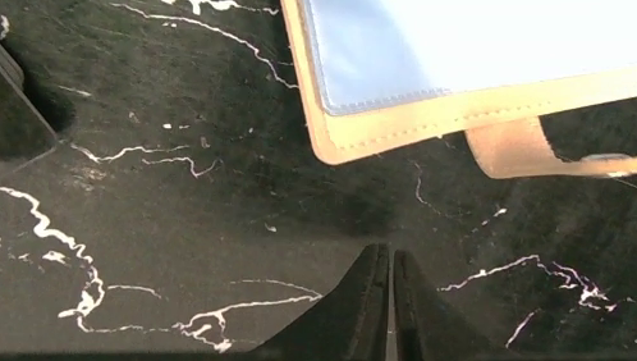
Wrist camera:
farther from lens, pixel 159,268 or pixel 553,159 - Pixel 159,268
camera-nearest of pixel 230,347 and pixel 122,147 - Pixel 122,147
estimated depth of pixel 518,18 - 12.8 centimeters
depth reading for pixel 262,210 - 15.0 centimeters
